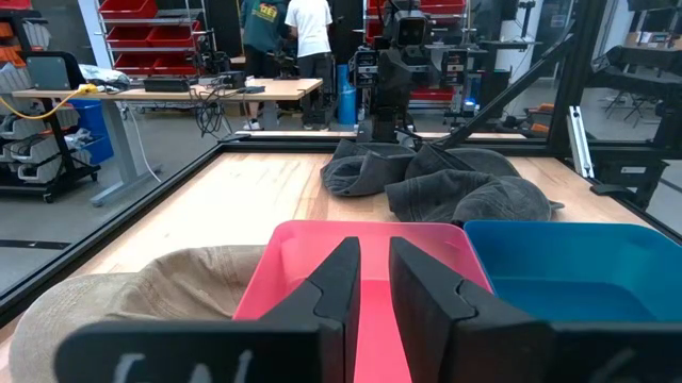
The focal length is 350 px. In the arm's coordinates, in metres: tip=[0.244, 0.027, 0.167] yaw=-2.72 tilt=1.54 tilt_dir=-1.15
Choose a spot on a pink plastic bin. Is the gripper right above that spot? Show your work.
Pink plastic bin: pixel (304, 240)
Spot straight below the gripper: below the image
Gap right in the image ≈ -0.055 m
Gap up in the image ≈ 0.226 m
Image right, in the arm's axes = (cos(yaw), sin(yaw)) = (cos(-2.72), sin(-2.72)) = (-0.912, -0.409)
Image up, in the arm's axes = (-sin(yaw), cos(yaw)) = (0.409, -0.912)
Move = gap right × image right + gap up × image up = -0.055 × (-0.912, -0.409) + 0.226 × (0.409, -0.912) = (0.143, -0.184) m
Target = tip + move = (0.244, 0.027) + (0.143, -0.184) = (0.387, -0.157) m
Length of the move = √(0.143² + (-0.184)²) = 0.233 m
Lined up (within 0.02 m)? 0.233 ≥ 0.02, so no
